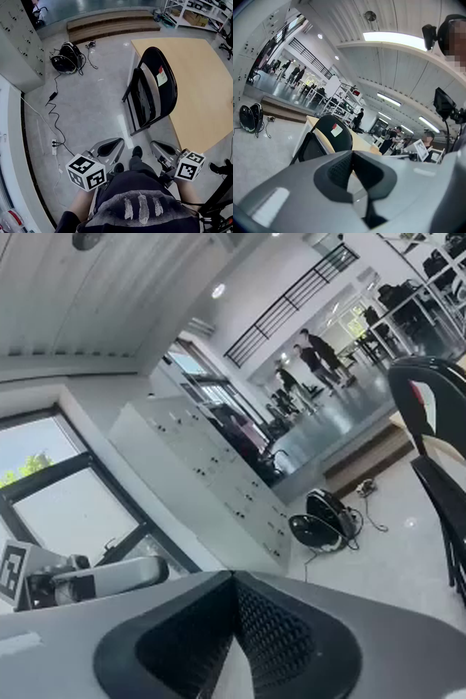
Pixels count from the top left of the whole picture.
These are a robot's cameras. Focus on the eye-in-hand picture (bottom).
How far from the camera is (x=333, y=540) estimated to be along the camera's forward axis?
1.383m

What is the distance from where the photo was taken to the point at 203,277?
6.478 ft

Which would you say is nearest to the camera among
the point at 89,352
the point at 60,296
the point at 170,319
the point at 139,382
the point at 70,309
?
the point at 60,296

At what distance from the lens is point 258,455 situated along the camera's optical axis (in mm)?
3090

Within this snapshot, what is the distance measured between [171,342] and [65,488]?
81.21 inches

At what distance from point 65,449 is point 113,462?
18.92 inches

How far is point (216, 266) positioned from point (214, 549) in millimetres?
2902

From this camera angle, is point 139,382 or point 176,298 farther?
point 139,382

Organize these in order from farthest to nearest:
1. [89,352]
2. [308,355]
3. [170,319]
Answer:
[308,355] → [170,319] → [89,352]

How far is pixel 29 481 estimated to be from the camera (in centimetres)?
126.6

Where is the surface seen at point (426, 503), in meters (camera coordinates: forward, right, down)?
(1.099, 1.207, 0.237)

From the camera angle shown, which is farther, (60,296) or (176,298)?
(176,298)

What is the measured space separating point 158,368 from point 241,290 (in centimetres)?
516.5

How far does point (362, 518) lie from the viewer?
1485 millimetres

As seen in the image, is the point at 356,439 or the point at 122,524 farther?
the point at 356,439

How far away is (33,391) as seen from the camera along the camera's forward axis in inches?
55.75

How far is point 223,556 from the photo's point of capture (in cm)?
177.0

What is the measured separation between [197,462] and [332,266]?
7.645 metres

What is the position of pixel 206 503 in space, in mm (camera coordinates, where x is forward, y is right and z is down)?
(1626, -201, 279)

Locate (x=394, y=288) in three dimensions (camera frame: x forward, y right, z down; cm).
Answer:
(291.9, 312.1, -341.1)

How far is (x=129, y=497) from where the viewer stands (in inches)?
73.01

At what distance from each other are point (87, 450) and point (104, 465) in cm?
21.3

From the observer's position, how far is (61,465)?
60.40 inches
